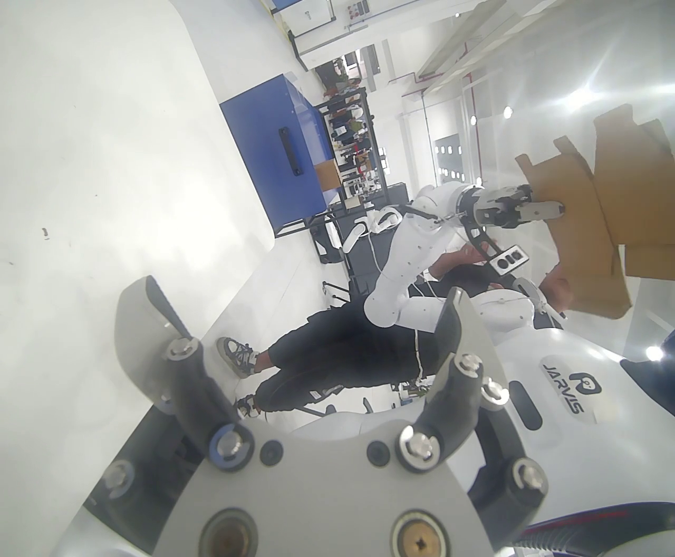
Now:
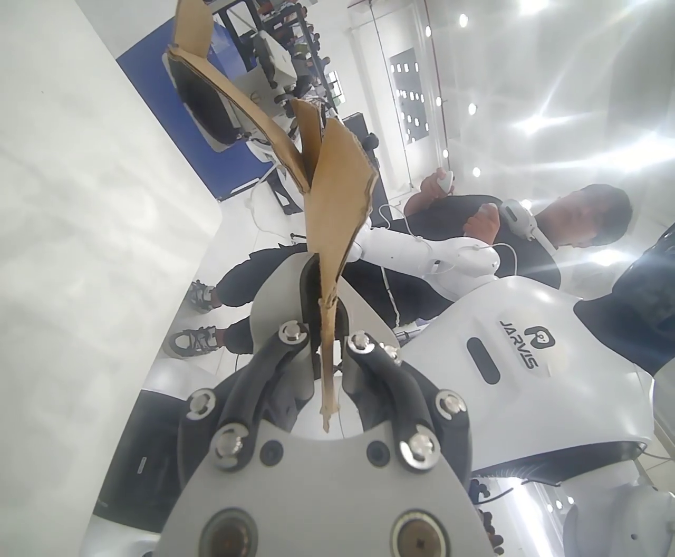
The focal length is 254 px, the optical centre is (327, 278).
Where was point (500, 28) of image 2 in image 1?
[543, 120]
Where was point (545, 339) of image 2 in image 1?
[591, 386]
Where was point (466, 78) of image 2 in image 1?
[508, 163]
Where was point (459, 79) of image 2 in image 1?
[500, 163]
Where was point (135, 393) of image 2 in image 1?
hidden
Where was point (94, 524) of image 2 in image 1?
[79, 517]
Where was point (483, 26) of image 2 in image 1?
[527, 117]
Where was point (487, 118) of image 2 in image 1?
hidden
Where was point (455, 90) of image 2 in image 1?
[495, 173]
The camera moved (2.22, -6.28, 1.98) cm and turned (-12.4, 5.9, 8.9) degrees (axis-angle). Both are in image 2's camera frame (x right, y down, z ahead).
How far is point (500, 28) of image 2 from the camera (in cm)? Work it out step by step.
In image 1: (543, 120)
Lens distortion: too large to triangulate
Depth by eye ≈ 386.3 cm
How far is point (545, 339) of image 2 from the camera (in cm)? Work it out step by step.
In image 1: (591, 386)
Lens distortion: too large to triangulate
Depth by eye ≈ 31.6 cm
